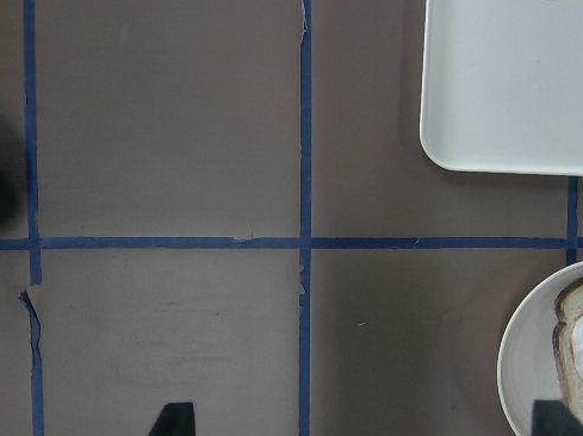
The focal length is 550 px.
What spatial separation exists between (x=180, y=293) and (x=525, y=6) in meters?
0.395

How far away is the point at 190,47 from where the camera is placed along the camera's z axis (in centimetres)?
48.5

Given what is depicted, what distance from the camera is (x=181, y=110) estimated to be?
0.488 meters

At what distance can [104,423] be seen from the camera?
505 millimetres

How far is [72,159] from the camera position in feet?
1.616

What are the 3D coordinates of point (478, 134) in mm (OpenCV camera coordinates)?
(165, -74, 481)

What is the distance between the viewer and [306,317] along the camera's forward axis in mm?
495

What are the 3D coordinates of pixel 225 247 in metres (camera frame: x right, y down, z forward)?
(-0.058, 0.026, 0.494)

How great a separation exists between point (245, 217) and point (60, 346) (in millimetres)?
201

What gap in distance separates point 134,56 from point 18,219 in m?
0.176

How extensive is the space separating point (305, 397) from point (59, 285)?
9.50 inches

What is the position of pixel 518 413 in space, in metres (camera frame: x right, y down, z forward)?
(0.200, 0.173, 0.480)

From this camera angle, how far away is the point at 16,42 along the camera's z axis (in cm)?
48.8

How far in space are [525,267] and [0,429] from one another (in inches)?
19.43

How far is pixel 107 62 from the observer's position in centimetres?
48.7

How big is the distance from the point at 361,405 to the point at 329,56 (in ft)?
1.028

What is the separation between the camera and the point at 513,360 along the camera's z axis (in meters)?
0.484

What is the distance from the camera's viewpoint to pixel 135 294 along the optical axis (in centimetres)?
49.8
